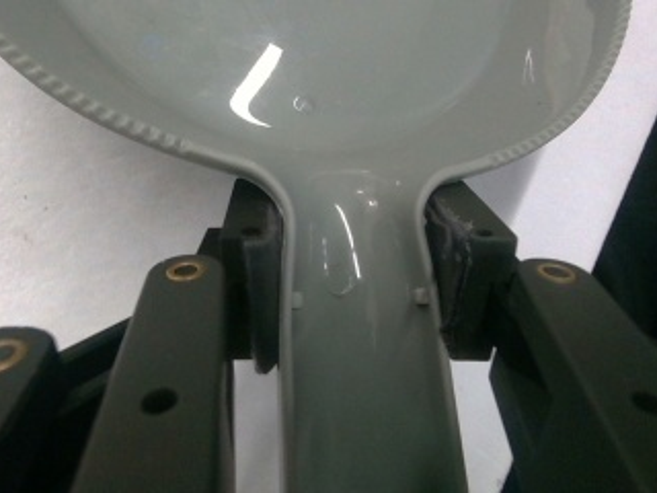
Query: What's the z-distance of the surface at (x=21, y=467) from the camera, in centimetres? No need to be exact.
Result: 5
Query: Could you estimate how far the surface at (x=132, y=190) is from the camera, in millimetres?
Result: 127
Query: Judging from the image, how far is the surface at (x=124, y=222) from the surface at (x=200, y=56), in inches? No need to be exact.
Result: 2
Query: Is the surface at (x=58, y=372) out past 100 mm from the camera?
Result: no
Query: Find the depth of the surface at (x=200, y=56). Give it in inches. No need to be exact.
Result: 5
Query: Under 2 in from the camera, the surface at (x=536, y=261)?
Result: no
